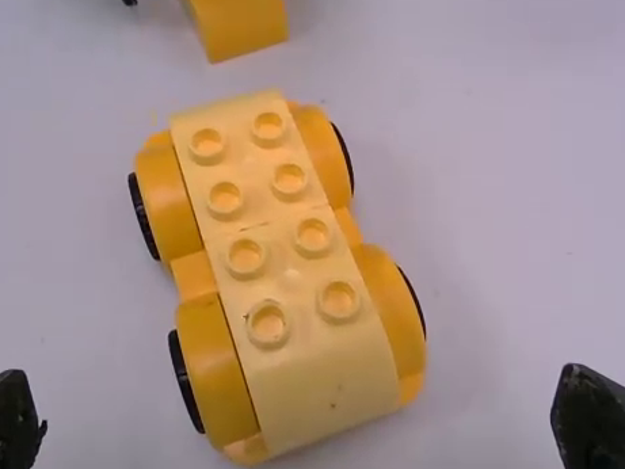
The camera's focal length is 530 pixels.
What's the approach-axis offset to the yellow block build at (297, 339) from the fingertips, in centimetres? About 2.0 cm.
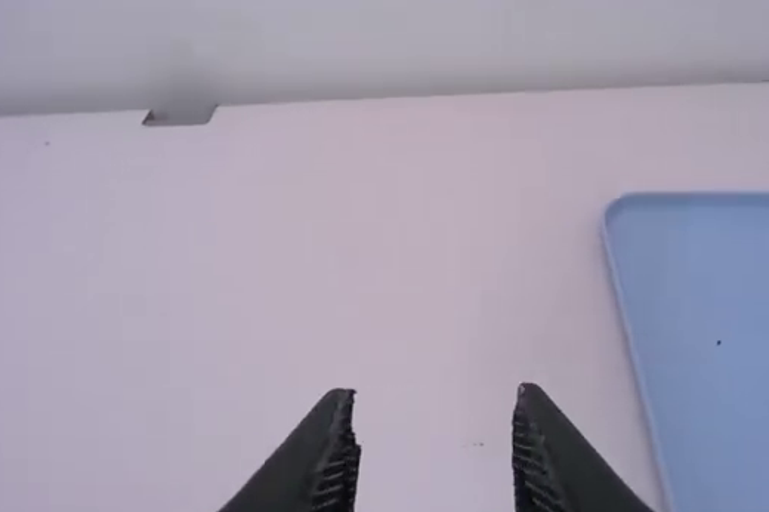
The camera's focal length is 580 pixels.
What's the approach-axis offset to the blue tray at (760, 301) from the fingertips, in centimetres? About 22.6 cm.
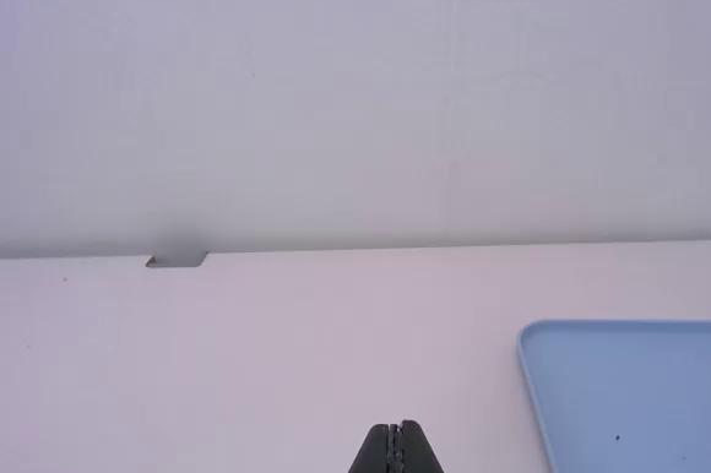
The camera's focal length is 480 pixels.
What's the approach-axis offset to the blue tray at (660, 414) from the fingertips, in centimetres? About 20.1 cm.
